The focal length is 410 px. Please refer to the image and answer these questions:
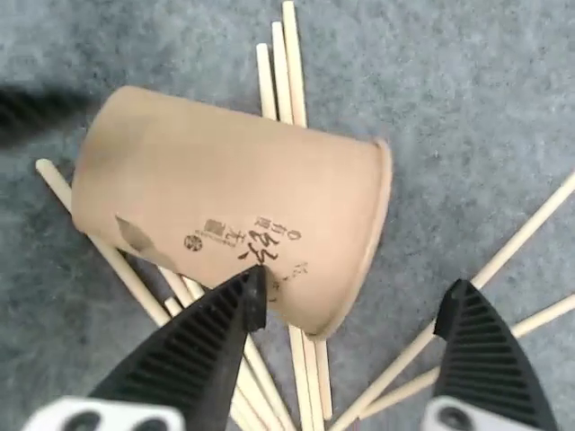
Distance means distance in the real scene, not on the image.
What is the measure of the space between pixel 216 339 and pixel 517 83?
204 mm

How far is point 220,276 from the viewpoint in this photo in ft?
0.480

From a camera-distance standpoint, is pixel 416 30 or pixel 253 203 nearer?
pixel 253 203

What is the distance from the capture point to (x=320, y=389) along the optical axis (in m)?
0.211

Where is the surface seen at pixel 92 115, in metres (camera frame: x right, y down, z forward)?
(-0.082, -0.043, 0.176)

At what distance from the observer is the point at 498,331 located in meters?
0.099

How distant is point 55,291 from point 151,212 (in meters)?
0.073

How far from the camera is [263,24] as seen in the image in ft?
0.619

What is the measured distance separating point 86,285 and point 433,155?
17.8 centimetres

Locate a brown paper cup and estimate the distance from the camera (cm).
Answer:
(225, 216), 13.9 cm

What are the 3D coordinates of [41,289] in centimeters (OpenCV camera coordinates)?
(-10.6, 3.2, 18.0)

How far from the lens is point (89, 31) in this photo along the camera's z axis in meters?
0.174

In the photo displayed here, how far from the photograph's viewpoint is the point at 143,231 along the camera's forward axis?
0.149 metres

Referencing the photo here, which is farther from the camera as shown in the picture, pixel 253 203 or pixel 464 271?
pixel 464 271

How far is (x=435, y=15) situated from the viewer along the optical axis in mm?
203

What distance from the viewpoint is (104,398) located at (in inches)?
3.03

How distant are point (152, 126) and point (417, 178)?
0.431ft
